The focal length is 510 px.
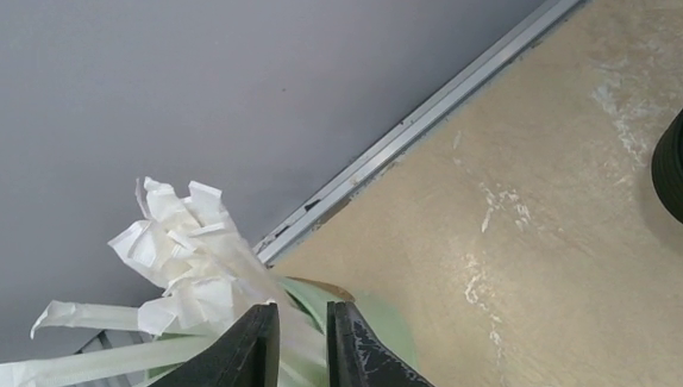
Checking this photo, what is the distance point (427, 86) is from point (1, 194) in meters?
0.314

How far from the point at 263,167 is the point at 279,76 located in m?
0.087

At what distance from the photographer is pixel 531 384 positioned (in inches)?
12.85

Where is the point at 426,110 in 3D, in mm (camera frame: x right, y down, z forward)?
(69, -67, 422)

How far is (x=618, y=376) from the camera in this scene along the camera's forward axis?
12.27 inches

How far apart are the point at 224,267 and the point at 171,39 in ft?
0.441

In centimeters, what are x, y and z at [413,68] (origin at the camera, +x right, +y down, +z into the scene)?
(5.5, -9.5, 39.7)

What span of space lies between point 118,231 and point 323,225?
149 mm

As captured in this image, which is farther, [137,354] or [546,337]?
[546,337]

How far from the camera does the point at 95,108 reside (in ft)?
0.836

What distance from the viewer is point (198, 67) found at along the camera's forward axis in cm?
27.3

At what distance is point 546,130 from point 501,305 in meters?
0.125

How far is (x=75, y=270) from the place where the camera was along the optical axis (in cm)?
34.6

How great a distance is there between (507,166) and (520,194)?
23 mm

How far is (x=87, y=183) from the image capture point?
29.0 centimetres

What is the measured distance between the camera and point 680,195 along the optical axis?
0.297 m

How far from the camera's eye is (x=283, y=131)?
36.4 cm

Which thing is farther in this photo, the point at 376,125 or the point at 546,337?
the point at 376,125

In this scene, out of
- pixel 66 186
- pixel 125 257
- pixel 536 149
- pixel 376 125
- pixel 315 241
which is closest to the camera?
pixel 125 257

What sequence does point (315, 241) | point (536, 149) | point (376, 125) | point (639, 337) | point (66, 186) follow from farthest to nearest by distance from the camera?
point (376, 125) → point (315, 241) → point (536, 149) → point (639, 337) → point (66, 186)

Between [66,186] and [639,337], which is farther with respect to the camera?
[639,337]

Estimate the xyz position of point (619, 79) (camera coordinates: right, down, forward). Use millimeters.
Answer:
(188, -77, 353)

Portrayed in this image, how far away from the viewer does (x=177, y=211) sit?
172mm
